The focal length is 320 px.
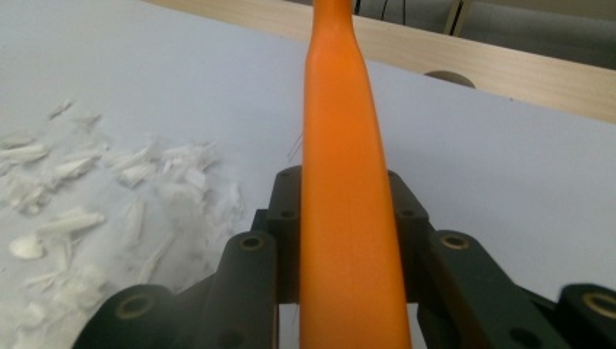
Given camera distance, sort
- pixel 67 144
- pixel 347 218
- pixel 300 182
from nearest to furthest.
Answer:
1. pixel 347 218
2. pixel 300 182
3. pixel 67 144

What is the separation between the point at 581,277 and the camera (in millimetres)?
155

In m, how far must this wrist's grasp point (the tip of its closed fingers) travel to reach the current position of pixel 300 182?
0.018

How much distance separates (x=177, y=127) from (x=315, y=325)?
0.667 feet

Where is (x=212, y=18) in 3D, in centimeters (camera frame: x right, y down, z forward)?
(-10.8, -17.8, 36.0)

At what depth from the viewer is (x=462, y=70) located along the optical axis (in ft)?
0.930

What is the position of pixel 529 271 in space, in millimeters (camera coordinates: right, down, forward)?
(112, 49, 157)

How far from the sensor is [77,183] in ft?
0.669

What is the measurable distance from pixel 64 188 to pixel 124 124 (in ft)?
0.199

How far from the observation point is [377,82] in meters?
0.251

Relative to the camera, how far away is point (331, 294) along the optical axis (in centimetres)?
6.7

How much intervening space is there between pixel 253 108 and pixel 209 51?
9.3 centimetres

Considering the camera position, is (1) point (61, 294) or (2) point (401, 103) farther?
(2) point (401, 103)

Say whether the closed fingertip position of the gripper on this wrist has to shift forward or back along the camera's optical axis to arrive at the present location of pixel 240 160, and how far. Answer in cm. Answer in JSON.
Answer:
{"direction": "forward", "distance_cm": 9.6}

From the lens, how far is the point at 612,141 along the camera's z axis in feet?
0.667

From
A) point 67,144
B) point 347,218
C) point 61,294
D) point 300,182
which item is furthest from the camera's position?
point 67,144

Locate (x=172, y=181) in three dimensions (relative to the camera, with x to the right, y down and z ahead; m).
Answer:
(-0.087, 0.005, 0.202)

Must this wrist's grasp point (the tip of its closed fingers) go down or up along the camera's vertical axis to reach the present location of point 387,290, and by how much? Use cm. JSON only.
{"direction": "down", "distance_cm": 1.8}

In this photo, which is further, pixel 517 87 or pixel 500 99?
pixel 517 87

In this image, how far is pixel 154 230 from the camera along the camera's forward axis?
181 mm

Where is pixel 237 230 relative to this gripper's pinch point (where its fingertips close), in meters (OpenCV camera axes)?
(-0.048, 0.025, 0.066)

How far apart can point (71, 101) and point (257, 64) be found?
15.5 cm

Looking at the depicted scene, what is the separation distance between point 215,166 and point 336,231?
150mm

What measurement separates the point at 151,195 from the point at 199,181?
0.099ft

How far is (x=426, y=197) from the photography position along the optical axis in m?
0.186

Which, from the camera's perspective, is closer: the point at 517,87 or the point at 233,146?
the point at 233,146

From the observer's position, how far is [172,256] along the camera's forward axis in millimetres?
171
